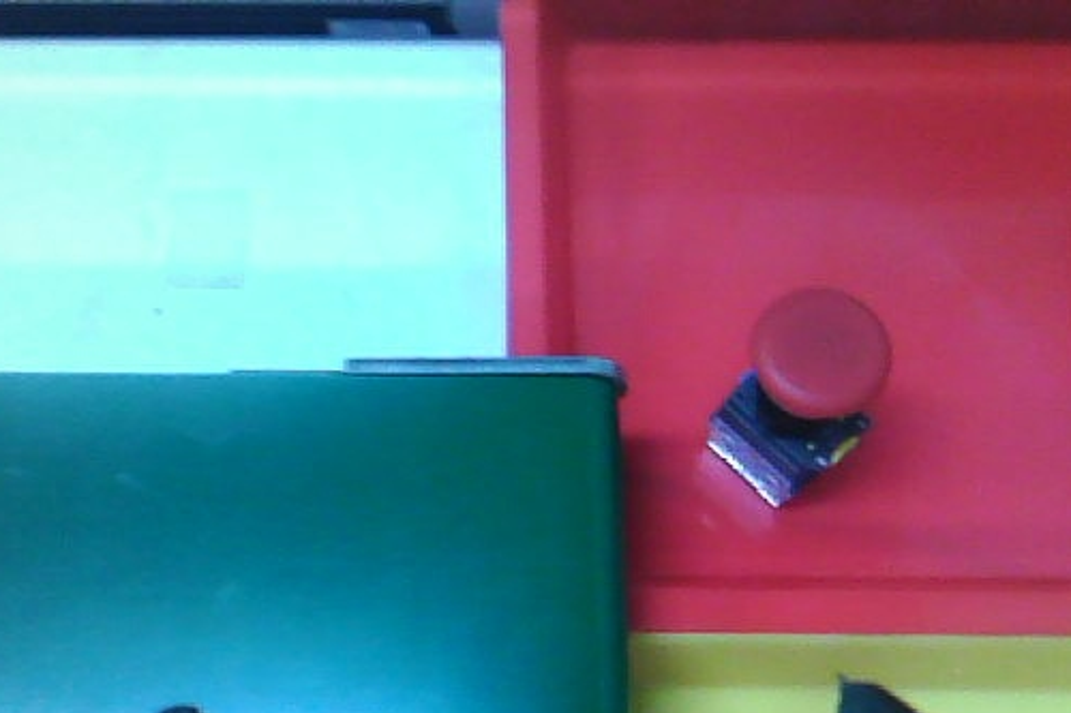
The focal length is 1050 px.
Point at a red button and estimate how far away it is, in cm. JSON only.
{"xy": [821, 347], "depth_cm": 29.0}
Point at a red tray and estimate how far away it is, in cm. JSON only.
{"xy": [1001, 193], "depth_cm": 39.3}
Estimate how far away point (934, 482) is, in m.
0.359
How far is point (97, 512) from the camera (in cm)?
28.6
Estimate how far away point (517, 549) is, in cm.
28.3
